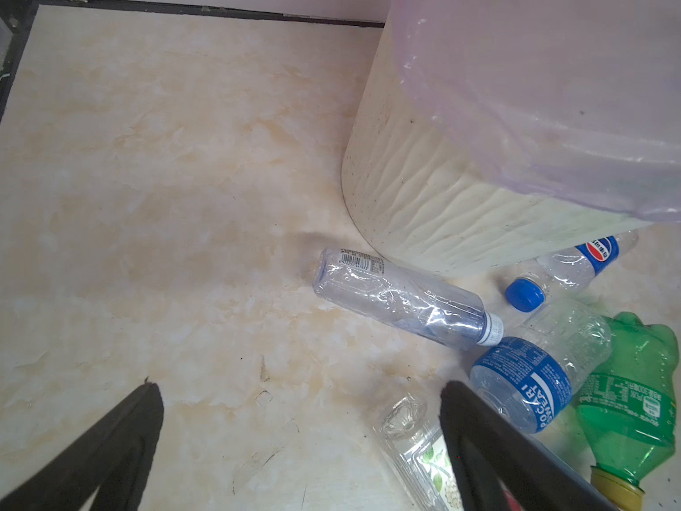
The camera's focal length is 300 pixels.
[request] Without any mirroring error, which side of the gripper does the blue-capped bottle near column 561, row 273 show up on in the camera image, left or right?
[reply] Right.
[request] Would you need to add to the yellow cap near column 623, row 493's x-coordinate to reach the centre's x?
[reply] No.
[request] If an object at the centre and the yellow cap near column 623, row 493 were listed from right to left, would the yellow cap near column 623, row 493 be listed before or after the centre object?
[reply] Before.
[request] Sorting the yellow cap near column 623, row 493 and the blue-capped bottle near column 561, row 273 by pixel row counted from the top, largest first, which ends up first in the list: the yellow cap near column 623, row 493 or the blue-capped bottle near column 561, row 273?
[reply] The yellow cap.
